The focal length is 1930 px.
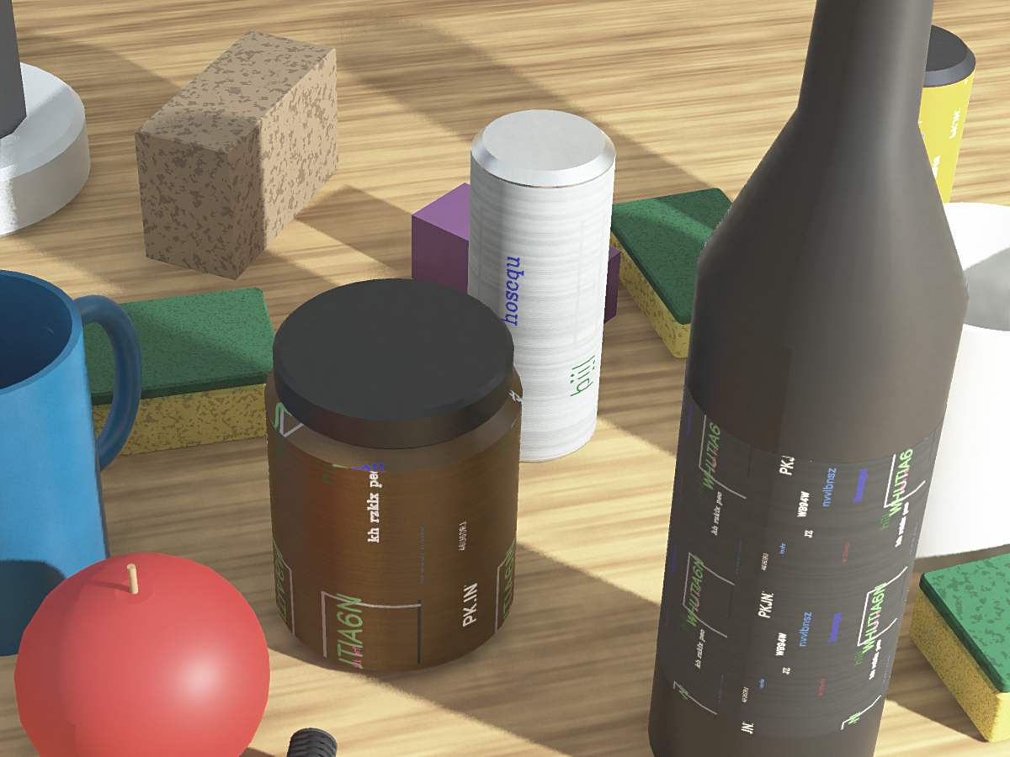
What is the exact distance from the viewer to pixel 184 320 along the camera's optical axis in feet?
2.565

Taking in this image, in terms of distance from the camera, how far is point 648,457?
0.773m

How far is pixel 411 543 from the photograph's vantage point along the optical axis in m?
0.631

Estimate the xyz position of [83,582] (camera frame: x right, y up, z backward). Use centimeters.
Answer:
(-13.1, -6.4, -60.2)

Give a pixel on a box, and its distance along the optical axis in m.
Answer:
(238,153), 0.836 m

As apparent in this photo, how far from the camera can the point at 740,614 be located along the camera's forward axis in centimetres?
57.5

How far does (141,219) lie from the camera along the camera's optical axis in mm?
904

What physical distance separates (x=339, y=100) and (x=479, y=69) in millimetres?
82

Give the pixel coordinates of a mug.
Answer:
(54,440)

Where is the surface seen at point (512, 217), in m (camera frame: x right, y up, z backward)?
(0.003, 0.058, -0.697)

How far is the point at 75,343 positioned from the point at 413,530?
127 mm

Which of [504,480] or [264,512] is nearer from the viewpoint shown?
[504,480]

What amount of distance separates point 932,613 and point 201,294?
1.057ft

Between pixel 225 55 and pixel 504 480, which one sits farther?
pixel 225 55

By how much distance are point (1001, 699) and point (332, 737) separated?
221 millimetres

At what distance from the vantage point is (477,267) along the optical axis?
723mm

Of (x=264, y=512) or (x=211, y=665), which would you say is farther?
(x=264, y=512)

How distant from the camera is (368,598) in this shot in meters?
0.645

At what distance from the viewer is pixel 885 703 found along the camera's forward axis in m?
0.668
